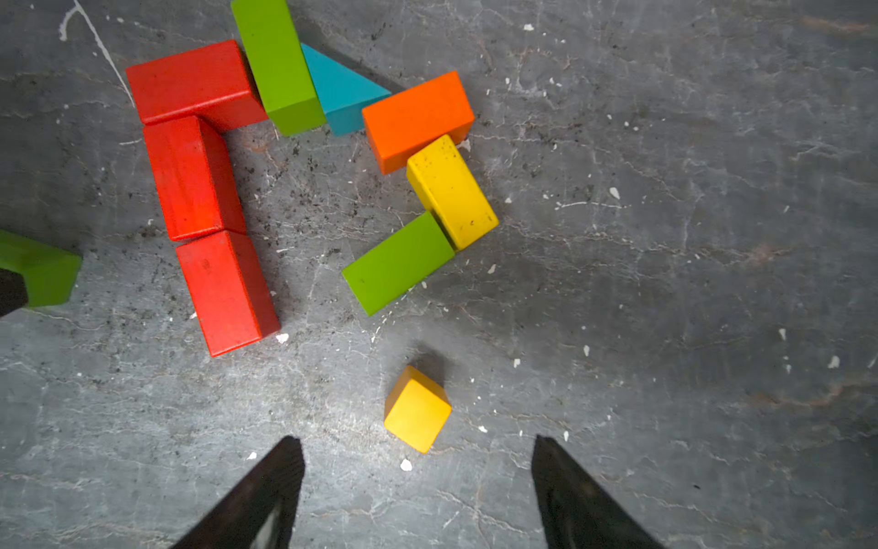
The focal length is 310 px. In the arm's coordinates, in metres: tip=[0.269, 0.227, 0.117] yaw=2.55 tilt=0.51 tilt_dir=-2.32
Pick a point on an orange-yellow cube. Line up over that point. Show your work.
Orange-yellow cube: pixel (416, 410)
Going straight down, the gripper lands at: (415, 374)
Offset right in the image ≈ 0.001 m
Offset up in the image ≈ -0.017 m
Image right, in the arm's axes = (cos(yaw), sin(yaw)) = (cos(2.55), sin(2.55)) = (-0.830, 0.558)
Image up, in the arm's axes = (-sin(yaw), cos(yaw)) = (-0.558, -0.830)
Move = offset right * image right + offset up * image up = 0.001 * (-0.830, 0.558) + (-0.017) * (-0.558, -0.830) = (0.009, 0.015) m
Goal = tip + move = (0.269, 0.227) + (0.009, 0.015) = (0.278, 0.242) m
Length of the move = sqrt(0.009^2 + 0.015^2) = 0.017 m
Lined up already (within 0.02 m)? 0.017 < 0.02, so yes
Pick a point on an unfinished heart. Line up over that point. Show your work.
Unfinished heart: pixel (192, 178)
Going straight down, the gripper lands at: (415, 374)
Offset right in the image ≈ -0.122 m
Offset up in the image ≈ 0.101 m
Image right, in the arm's axes = (cos(yaw), sin(yaw)) = (cos(2.55), sin(2.55)) = (-0.830, 0.558)
Image up, in the arm's axes = (-sin(yaw), cos(yaw)) = (-0.558, -0.830)
Move = offset right * image right + offset up * image up = -0.122 * (-0.830, 0.558) + 0.101 * (-0.558, -0.830) = (0.045, -0.152) m
Goal = tip + move = (0.269, 0.227) + (0.045, -0.152) = (0.314, 0.075) m
Length of the move = sqrt(0.045^2 + (-0.152)^2) = 0.159 m
Lined up already (within 0.02 m)? 0.159 >= 0.02, so no
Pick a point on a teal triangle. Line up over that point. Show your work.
Teal triangle: pixel (340, 93)
Going straight down, the gripper lands at: (415, 374)
Offset right in the image ≈ -0.044 m
Offset up in the image ≈ 0.148 m
Image right, in the arm's axes = (cos(yaw), sin(yaw)) = (cos(2.55), sin(2.55)) = (-0.830, 0.558)
Image up, in the arm's axes = (-sin(yaw), cos(yaw)) = (-0.558, -0.830)
Move = offset right * image right + offset up * image up = -0.044 * (-0.830, 0.558) + 0.148 * (-0.558, -0.830) = (-0.046, -0.147) m
Goal = tip + move = (0.269, 0.227) + (-0.046, -0.147) = (0.223, 0.080) m
Length of the move = sqrt((-0.046)^2 + (-0.147)^2) = 0.154 m
Lined up already (within 0.02 m)? 0.154 >= 0.02, so no
